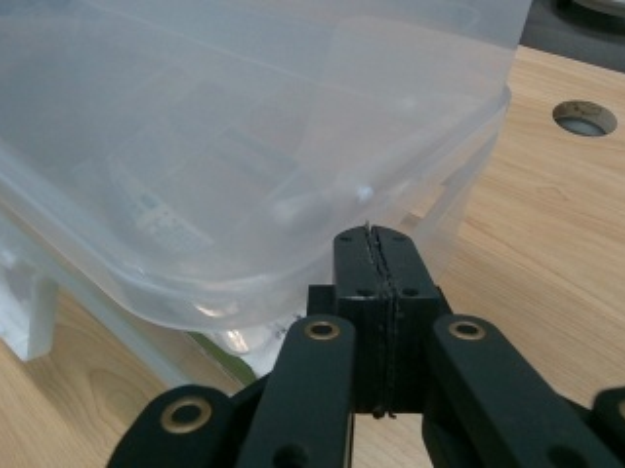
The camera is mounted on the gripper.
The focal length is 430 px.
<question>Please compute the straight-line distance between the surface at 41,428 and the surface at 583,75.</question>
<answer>49.6 centimetres.</answer>
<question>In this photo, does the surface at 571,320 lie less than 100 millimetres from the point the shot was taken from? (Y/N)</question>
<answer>N.</answer>
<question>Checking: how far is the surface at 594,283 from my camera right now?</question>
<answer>24.9 centimetres.</answer>
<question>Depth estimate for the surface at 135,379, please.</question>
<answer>24.2 centimetres.</answer>
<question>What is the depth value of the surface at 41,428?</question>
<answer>23.1 centimetres.</answer>
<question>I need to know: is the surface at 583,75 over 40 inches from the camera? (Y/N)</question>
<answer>N.</answer>
